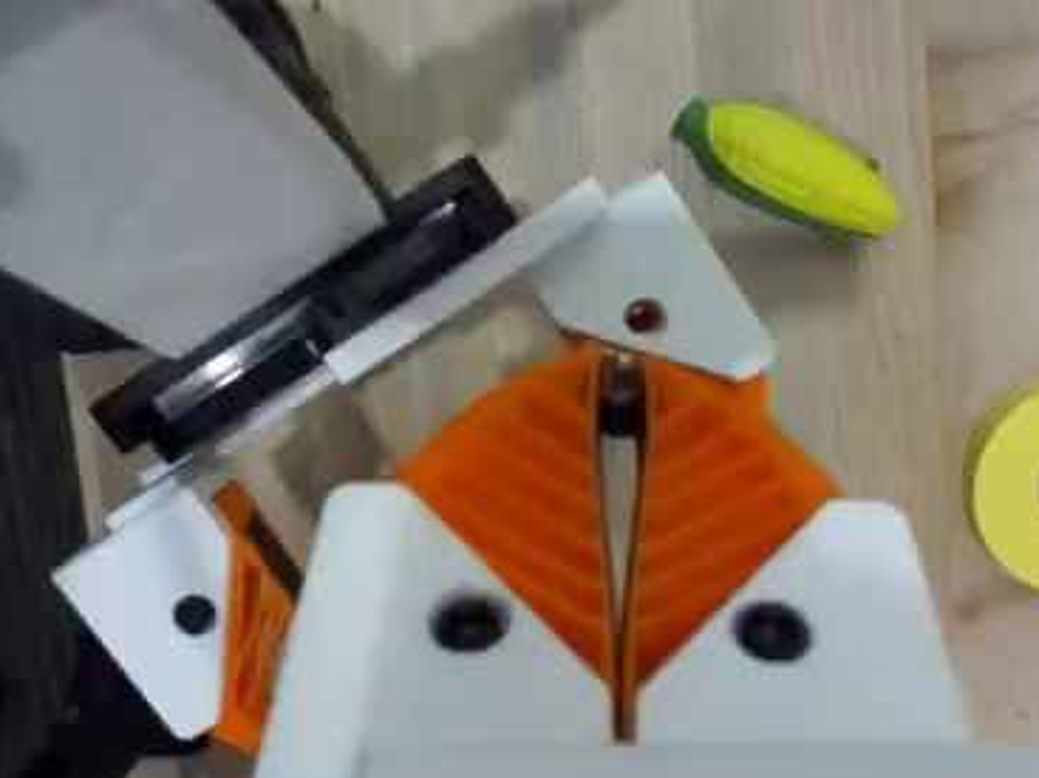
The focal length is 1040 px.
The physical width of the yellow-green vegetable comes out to thirty-five millimetres.
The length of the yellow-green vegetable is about ninety-one millimetres.
